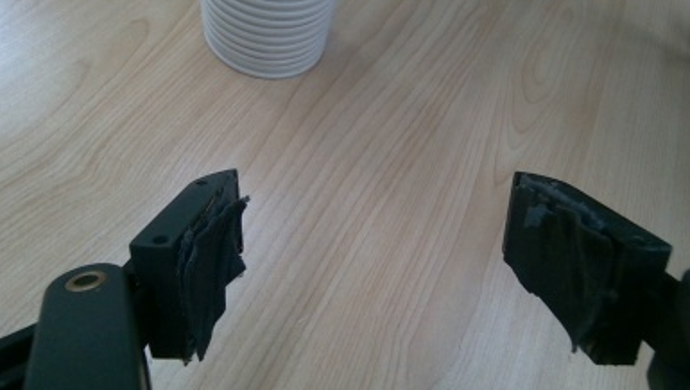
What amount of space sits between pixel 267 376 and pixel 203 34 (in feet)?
0.616

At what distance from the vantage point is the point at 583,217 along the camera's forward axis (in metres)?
0.067

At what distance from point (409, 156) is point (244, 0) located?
115 mm

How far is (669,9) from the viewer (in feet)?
1.164

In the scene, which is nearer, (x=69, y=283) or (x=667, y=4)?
(x=69, y=283)

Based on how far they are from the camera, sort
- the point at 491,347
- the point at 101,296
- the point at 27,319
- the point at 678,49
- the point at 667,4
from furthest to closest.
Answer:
the point at 667,4, the point at 678,49, the point at 491,347, the point at 27,319, the point at 101,296

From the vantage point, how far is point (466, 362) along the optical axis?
6.97 inches

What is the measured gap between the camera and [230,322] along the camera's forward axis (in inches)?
6.35

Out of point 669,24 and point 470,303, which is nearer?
point 470,303

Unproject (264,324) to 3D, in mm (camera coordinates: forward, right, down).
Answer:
(164, -34, 55)

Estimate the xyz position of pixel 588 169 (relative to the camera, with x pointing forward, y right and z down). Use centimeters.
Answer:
(24.7, 15.3, -1.6)

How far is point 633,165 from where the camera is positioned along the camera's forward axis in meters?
0.257

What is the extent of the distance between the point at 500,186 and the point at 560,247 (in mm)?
162

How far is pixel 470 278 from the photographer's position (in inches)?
7.69

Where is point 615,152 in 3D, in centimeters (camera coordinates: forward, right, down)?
(25.9, 17.8, -2.8)

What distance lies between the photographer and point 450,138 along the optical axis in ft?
0.759

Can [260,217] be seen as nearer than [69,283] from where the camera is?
No

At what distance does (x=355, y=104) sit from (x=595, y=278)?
0.590 feet

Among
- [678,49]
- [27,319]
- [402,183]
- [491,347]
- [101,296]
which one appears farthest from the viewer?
[678,49]

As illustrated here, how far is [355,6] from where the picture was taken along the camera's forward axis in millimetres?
264

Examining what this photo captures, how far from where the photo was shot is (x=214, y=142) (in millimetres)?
196

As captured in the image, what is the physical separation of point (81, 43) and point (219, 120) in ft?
0.286

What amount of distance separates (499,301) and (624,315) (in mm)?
140
